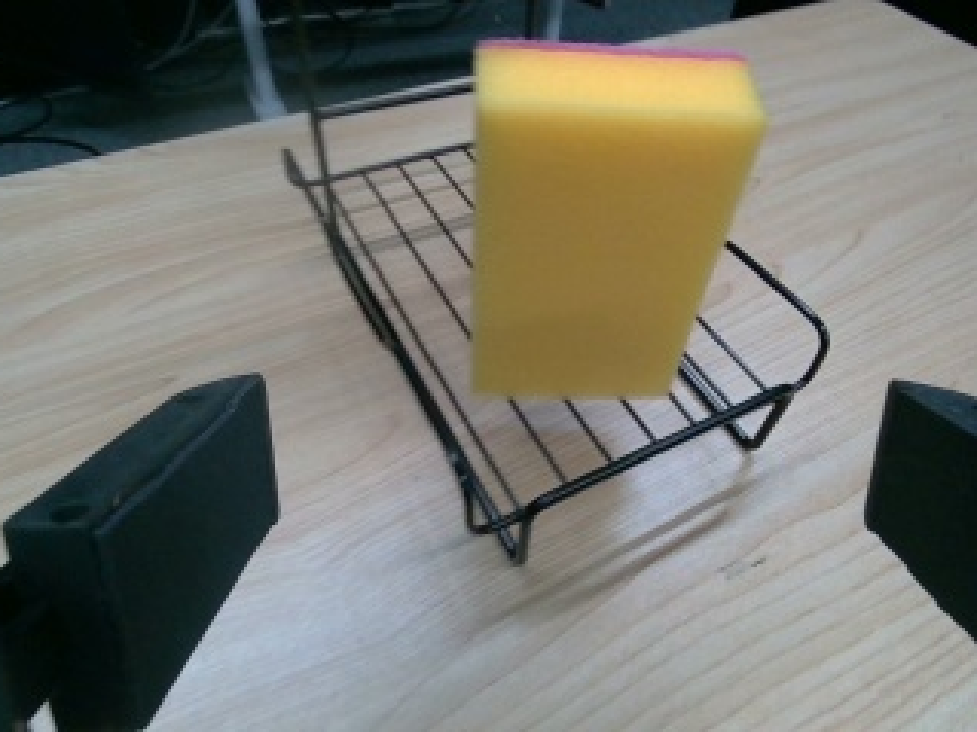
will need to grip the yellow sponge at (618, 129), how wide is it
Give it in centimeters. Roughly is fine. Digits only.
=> 7
